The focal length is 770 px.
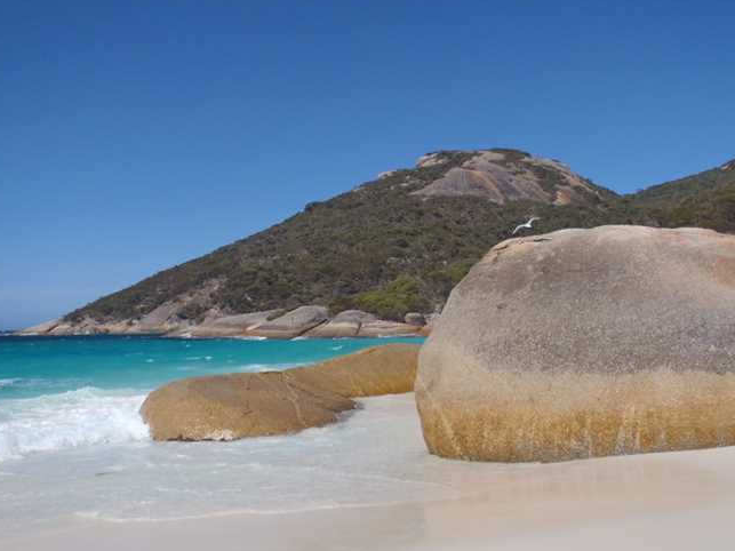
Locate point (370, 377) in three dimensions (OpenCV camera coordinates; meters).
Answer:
(0.07, 2.21, 16.68)

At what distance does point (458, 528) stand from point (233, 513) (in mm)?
2082

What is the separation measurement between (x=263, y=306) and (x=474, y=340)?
62886 millimetres

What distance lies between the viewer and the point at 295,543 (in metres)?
5.60

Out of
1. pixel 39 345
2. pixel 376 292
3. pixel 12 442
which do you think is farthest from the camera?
pixel 376 292

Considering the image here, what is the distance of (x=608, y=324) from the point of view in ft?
25.8

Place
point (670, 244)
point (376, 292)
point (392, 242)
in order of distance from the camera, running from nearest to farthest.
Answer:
point (670, 244) < point (376, 292) < point (392, 242)

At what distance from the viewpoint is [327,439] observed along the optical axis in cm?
1095

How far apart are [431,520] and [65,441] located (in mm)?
7245

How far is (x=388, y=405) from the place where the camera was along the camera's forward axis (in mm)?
14838

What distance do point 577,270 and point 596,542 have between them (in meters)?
3.89

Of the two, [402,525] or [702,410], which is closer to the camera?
[402,525]

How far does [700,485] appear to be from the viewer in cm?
624

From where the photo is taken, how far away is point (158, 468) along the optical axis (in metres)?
9.15

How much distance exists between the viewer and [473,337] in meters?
8.33

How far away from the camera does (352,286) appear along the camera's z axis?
232 feet

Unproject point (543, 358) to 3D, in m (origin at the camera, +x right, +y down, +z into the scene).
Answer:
(1.79, 0.84, 7.88)

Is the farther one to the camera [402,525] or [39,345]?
[39,345]

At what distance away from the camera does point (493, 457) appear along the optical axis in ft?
26.5

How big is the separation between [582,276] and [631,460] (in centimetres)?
198

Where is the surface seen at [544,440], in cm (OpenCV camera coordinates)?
(179, 167, 783)

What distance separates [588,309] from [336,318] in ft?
168
